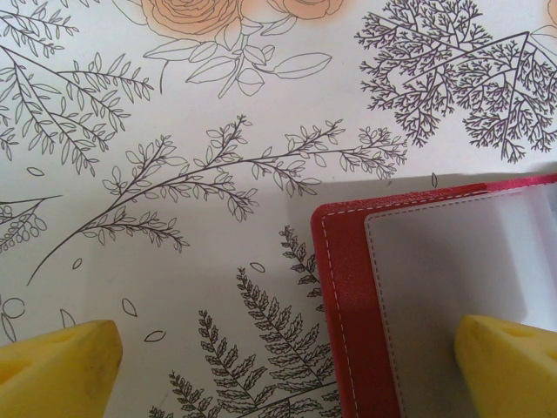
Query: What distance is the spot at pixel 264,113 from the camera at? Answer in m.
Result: 0.115 metres or so.
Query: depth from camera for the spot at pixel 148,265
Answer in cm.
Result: I'd estimate 10.9 centimetres.
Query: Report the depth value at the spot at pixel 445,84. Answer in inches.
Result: Roughly 4.6 inches from the viewpoint.
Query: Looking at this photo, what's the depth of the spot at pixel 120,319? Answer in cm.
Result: Somewhere near 10.7 centimetres.
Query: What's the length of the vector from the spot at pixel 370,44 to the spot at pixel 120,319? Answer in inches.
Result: Close to 4.9 inches.
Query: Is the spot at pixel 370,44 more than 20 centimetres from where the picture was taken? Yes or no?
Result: No.
